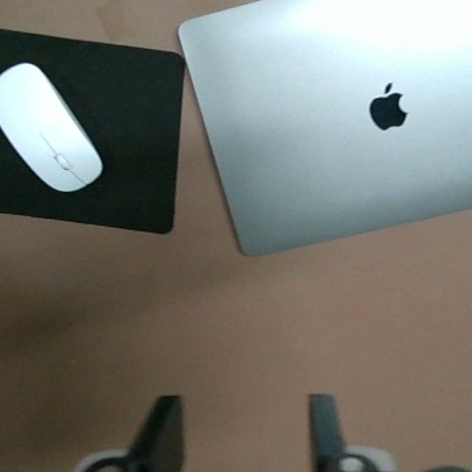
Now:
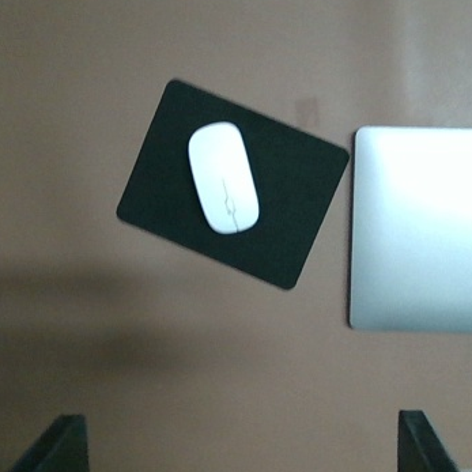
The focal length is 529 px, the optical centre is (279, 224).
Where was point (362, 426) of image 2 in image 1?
[291, 349]
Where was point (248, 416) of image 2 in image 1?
[171, 369]
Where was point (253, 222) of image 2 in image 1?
[99, 170]
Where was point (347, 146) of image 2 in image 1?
[175, 48]
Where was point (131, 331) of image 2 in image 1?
[20, 318]
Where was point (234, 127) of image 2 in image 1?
[33, 66]
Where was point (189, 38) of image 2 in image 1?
out of view
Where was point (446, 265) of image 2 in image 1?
[333, 161]
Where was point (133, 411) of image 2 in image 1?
[56, 392]
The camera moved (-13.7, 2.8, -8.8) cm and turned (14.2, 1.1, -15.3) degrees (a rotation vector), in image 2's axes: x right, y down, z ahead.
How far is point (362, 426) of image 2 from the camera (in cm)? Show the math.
Same point in image 1: (291, 349)
Lens distortion: small
Without the rotation = (291, 349) rotated by (-14.2, -1.1, 15.3) degrees = (226, 495)
Shift in x = 226 - 362 = -136 px
Pixels from centre = 226 - 279 = -53 px
Depth = (focal length · move right - pixels from centre · move ahead) / shift = (529 · (-13.7) - (-53) · (-8.8)) / (-136) = (-7247.3 - 466.4) / (-136) = -7713.7 / (-136) = 56.7 cm
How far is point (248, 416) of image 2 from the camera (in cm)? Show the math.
Same point in image 1: (171, 369)
Lens distortion: small
Without the rotation = (171, 369) rotated by (-14.2, -1.1, 15.3) degrees = (92, 482)
Shift in x = 92 - 248 = -156 px
Pixels from centre = 92 - 279 = -187 px
Depth = (focal length · move right - pixels from centre · move ahead) / shift = (529 · (-13.7) - (-187) · (-8.8)) / (-156) = (-7247.3 - 1645.6) / (-156) = -8892.9 / (-156) = 57.0 cm
